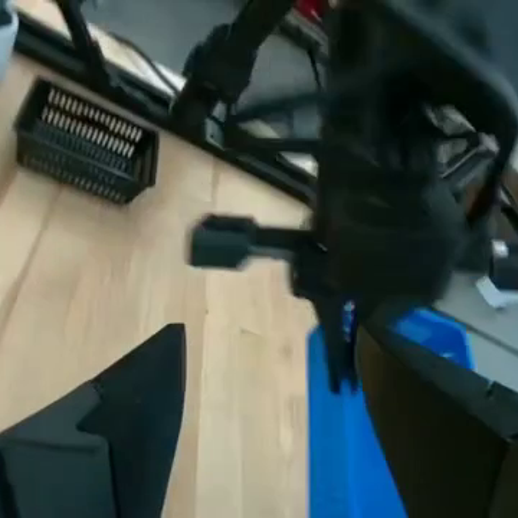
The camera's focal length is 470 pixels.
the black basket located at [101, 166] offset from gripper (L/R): Left 14.3cm.
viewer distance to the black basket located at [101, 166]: 49.1cm.
